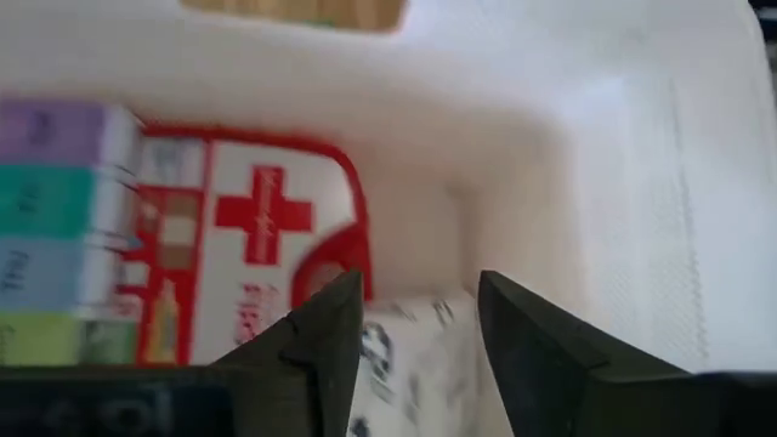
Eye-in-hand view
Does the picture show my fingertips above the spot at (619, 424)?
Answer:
Yep.
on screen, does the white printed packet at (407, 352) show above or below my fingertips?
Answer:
Below.
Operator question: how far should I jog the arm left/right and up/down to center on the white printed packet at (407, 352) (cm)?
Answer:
0.2 left, then 7.4 down
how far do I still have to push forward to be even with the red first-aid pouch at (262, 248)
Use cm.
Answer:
9.8
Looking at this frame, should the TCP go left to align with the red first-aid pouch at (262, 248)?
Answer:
Yep.
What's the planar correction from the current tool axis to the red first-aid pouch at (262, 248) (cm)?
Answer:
8.0 left, then 3.1 down
